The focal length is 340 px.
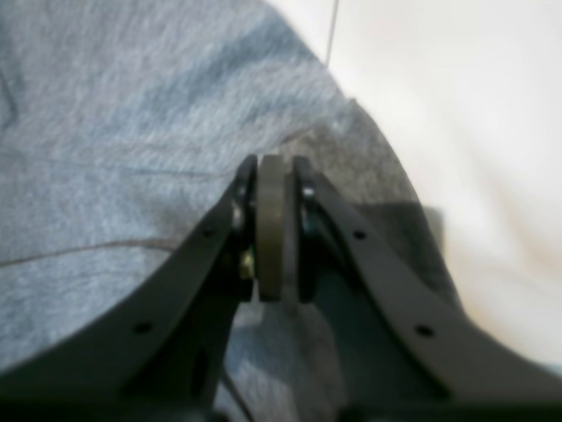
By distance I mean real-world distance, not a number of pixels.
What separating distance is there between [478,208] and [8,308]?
23.6 cm

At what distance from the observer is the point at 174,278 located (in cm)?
6.9

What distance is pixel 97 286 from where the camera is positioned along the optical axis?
0.164 meters

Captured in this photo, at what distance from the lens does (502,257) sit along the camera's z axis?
12.4 cm

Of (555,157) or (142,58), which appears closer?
(555,157)

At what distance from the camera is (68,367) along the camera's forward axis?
48 millimetres

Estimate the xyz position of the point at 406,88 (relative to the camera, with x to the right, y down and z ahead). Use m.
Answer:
(0.049, -0.048, 0.131)

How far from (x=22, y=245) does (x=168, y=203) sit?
3.68 inches

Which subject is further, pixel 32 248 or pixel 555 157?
pixel 32 248

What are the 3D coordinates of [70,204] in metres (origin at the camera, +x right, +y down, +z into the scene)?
(-0.105, -0.003, 0.168)

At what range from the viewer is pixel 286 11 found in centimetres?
14.3

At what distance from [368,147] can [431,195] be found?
31 mm

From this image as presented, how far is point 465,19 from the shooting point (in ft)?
0.405

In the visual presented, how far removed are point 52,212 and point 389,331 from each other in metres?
0.179

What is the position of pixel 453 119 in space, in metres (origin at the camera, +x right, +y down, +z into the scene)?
(0.066, -0.035, 0.126)

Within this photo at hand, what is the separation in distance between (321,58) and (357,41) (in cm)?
1.6

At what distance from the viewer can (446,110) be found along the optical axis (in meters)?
0.127

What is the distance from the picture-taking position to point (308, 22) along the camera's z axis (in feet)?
0.461

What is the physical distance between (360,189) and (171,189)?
0.270ft

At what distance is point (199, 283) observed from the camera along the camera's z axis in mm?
67
